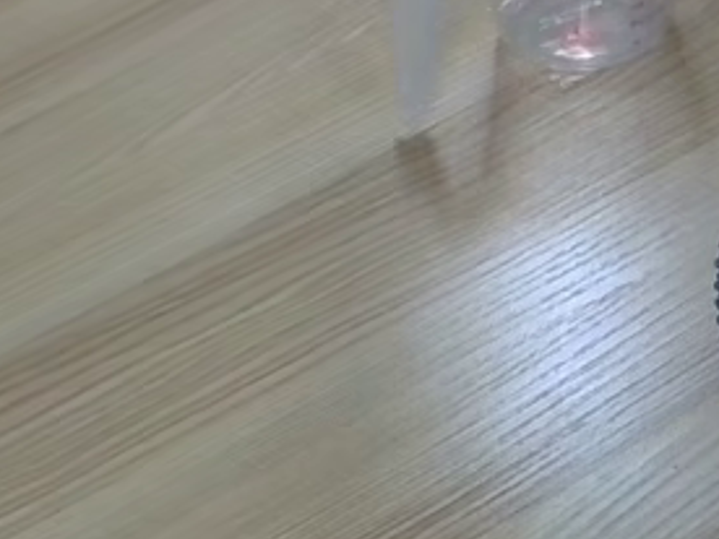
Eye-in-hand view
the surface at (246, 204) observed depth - 16.9 inches
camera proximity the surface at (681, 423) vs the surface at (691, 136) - the surface at (681, 423)
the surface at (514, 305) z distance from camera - 14.7 inches
